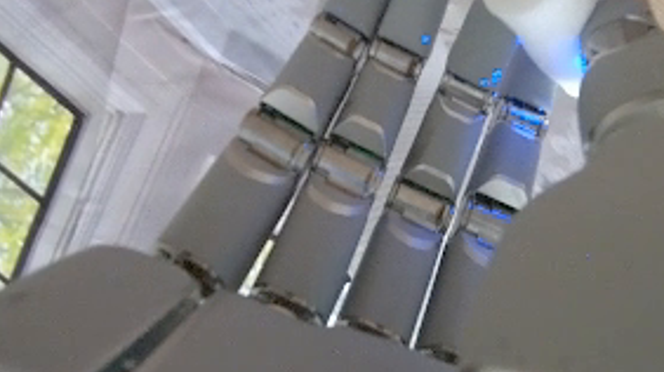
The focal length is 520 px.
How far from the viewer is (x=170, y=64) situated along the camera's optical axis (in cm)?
41.0

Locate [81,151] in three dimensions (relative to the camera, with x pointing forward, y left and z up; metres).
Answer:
(0.424, 0.185, 0.023)

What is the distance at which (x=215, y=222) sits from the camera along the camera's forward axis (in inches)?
3.86

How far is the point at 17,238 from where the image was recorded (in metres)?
0.44

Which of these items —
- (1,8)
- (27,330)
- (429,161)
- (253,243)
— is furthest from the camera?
(1,8)

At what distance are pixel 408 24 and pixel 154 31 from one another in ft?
1.04

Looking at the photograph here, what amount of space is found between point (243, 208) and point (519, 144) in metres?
0.07

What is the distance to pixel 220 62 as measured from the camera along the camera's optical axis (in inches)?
16.15

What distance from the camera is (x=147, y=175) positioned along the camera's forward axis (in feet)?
1.40

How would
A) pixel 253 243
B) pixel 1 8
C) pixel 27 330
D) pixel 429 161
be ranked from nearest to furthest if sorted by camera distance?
pixel 27 330
pixel 253 243
pixel 429 161
pixel 1 8

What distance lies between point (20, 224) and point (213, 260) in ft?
1.33

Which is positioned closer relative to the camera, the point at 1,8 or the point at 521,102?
the point at 521,102

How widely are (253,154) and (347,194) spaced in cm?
2.1

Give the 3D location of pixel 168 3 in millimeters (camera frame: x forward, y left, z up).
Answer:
(401, 115, 121)

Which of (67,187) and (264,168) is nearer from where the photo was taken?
(264,168)

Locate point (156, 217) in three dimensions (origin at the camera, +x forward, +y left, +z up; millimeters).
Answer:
(433, 135, -24)

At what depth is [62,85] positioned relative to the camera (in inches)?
16.30

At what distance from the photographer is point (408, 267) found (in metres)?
0.11

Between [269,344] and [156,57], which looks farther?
[156,57]

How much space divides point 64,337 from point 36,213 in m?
0.42

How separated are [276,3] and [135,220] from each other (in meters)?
0.19

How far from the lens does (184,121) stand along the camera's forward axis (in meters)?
0.42

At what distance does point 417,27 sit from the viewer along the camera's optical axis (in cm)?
13.1
